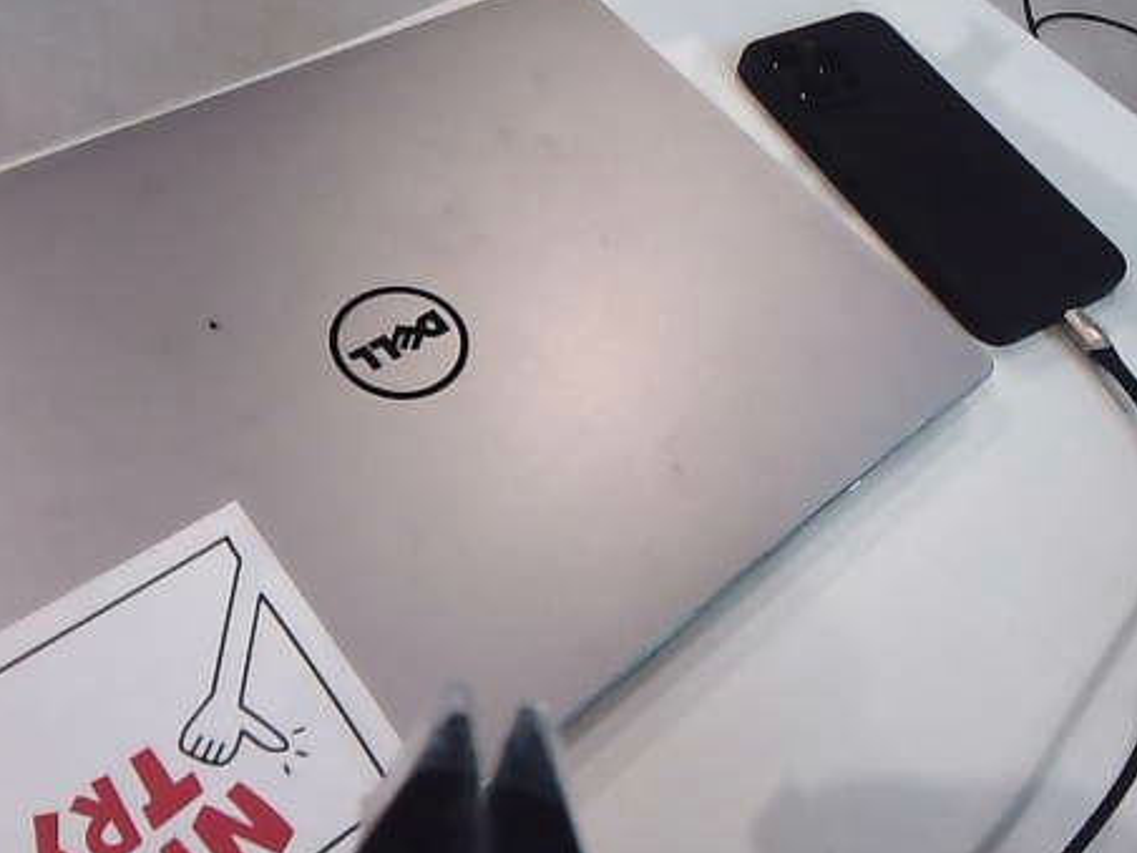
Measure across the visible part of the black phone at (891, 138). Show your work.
Physical size ≈ 16.1 cm
Edge pixels: (786, 33), (1064, 310)
Size in the image = √((1064 − 786)² + (310 − 33)²) = 392 px
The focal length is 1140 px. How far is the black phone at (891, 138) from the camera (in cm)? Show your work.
Distance from the camera = focal length × physical size ÷ size in the image = 1140 × 16.1 ÷ 392 = 46.8 cm
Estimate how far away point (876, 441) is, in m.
0.353
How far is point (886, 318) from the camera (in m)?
0.384
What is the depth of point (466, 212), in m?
0.372
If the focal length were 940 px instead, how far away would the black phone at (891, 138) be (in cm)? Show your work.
Distance from the camera = focal length × physical size ÷ size in the image = 940 × 16.1 ÷ 392 = 38.6 cm
